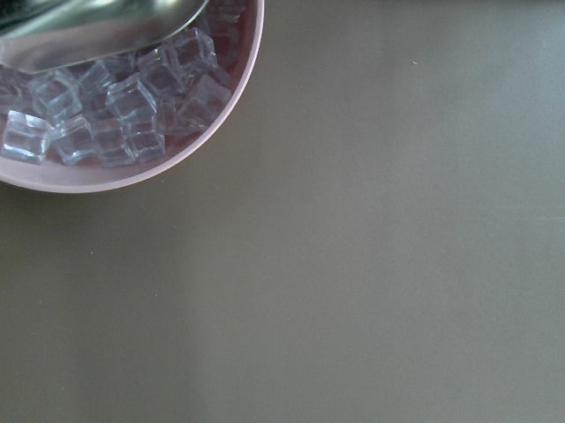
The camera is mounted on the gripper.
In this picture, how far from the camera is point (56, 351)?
31.2 cm, roughly.
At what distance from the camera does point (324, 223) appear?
Its depth is about 31.9 cm.
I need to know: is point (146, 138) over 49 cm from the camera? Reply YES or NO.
NO
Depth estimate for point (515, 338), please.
That's 33.7 cm.
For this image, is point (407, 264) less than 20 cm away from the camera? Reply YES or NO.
NO
